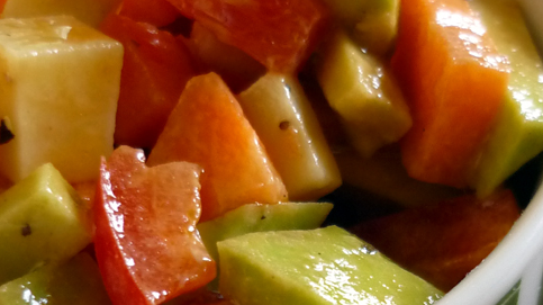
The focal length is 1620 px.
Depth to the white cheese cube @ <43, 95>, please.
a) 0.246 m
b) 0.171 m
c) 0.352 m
b)

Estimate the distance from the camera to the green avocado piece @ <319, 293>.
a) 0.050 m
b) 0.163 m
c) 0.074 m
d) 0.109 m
b)

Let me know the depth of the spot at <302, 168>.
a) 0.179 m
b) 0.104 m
a)

